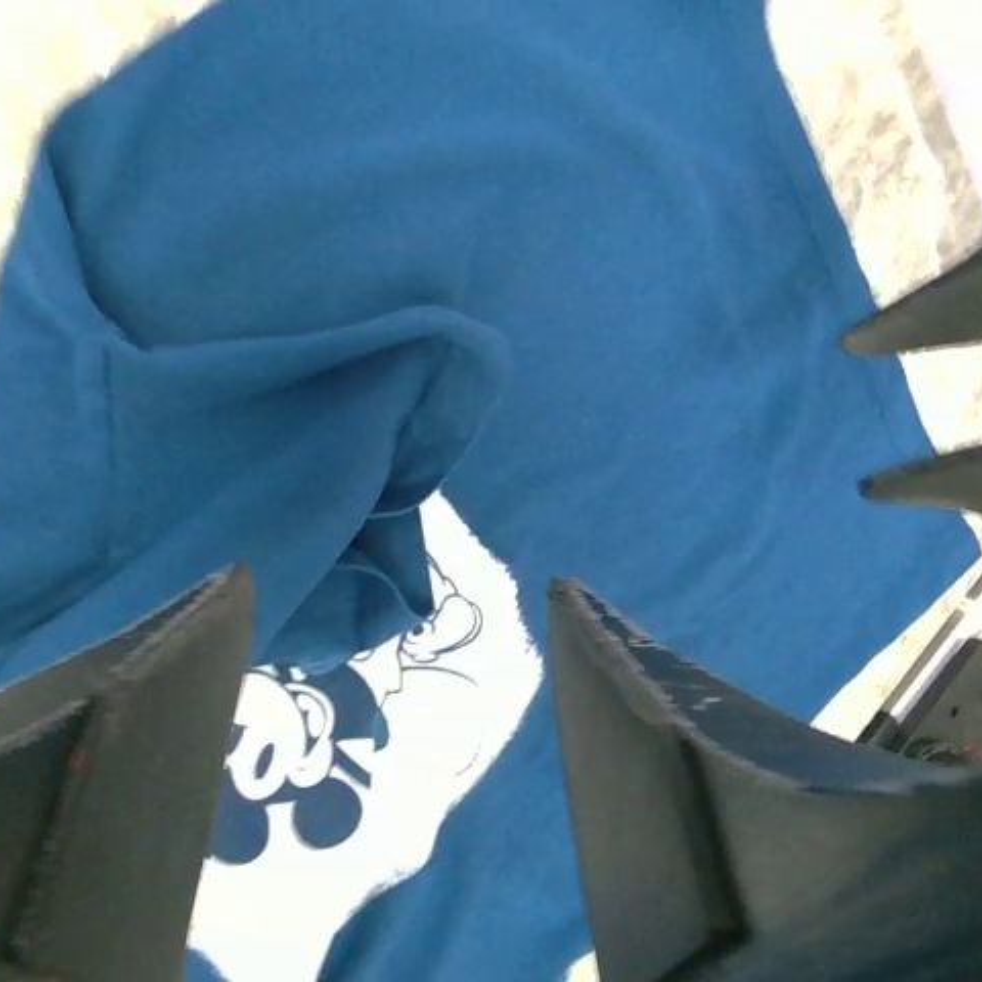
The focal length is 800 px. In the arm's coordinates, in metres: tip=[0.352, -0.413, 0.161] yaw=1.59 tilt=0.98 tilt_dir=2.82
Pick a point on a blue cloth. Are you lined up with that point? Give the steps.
Blue cloth: pixel (352, 260)
Spot straight below the gripper: (248, 554)
Error right in the image ≈ 0.041 m
Error up in the image ≈ 0.105 m
Image right, in the arm's axes = (cos(yaw), sin(yaw)) = (cos(1.59), sin(1.59)) = (-0.019, 1.000)
Image up, in the arm's axes = (-sin(yaw), cos(yaw)) = (-1.000, -0.019)
Move = error right · image right + error up · image up = 0.041 · (-0.019, 1.000) + 0.105 · (-1.000, -0.019) = (-0.106, 0.039) m
Target = tip + move = (0.352, -0.413) + (-0.106, 0.039) = (0.246, -0.374) m
Distance to move = √((-0.106)² + 0.039²) = 0.113 m
Lined up (within 0.02 m)? 0.113 ≥ 0.02, so no
